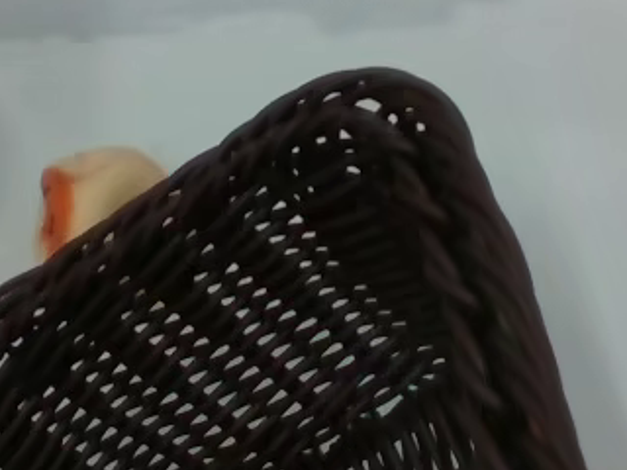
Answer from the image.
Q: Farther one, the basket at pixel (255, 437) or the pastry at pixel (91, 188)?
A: The pastry is deeper.
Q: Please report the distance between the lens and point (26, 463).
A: Around 13 in.
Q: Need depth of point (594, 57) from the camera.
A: 20 in or so.
